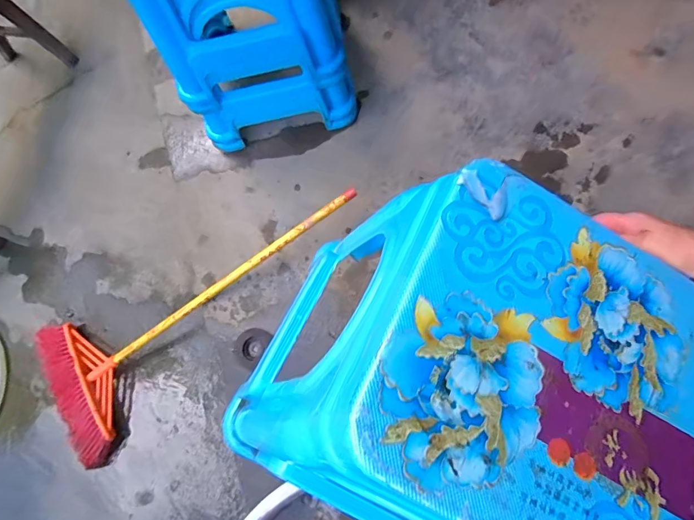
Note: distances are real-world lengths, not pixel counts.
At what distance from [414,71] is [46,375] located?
1.306m

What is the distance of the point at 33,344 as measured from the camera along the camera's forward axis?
1.222 m

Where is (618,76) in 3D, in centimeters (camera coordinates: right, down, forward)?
(75.9, -51.4, 120.6)

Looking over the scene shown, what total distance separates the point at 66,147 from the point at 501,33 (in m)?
1.343

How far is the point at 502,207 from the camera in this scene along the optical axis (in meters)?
0.373

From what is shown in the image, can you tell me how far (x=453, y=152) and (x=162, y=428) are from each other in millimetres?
1031

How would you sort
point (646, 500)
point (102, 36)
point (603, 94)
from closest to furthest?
point (646, 500), point (603, 94), point (102, 36)

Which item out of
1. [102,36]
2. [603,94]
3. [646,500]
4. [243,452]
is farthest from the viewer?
[102,36]

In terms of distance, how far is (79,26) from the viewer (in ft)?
4.832

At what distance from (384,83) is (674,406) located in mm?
1066

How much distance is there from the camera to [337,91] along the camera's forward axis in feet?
3.544

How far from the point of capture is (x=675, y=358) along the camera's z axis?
37.2 cm

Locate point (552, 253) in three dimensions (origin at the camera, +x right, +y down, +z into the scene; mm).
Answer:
(177, -6, 373)

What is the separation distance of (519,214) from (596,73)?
1109 millimetres

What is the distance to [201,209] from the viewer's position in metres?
1.166

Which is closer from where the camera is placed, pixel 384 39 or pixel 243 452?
pixel 243 452

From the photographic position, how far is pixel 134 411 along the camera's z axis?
1164 mm

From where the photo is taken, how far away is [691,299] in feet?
1.298

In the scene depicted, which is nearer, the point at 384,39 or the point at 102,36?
the point at 384,39

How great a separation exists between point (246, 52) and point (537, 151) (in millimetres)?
760

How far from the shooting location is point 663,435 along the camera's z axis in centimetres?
34.6

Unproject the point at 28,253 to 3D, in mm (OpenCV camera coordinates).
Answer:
(-959, -21, 1305)

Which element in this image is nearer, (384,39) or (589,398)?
(589,398)
